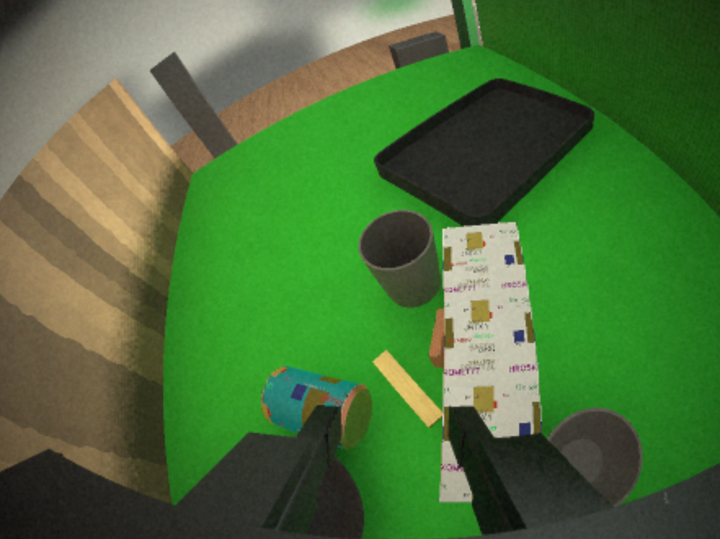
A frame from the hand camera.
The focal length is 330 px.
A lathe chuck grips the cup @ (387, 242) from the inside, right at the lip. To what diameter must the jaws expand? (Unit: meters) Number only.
0.080
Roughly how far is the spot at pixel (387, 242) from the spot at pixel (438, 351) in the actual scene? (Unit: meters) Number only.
0.158
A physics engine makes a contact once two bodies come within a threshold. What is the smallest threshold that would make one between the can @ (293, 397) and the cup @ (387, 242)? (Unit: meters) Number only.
0.113
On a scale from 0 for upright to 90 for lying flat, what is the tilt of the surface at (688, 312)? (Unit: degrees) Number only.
90
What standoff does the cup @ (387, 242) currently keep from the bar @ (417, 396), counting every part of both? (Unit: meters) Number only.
0.063
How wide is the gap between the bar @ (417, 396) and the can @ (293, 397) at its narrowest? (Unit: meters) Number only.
0.027
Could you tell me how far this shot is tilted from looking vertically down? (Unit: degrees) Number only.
40
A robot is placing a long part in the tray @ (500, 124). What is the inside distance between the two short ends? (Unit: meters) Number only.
0.376
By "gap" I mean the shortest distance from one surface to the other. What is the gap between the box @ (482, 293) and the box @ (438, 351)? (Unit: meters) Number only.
0.010
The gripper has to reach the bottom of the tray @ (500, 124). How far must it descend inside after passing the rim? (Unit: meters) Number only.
0.027
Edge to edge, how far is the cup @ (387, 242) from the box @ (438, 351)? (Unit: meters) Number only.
0.032
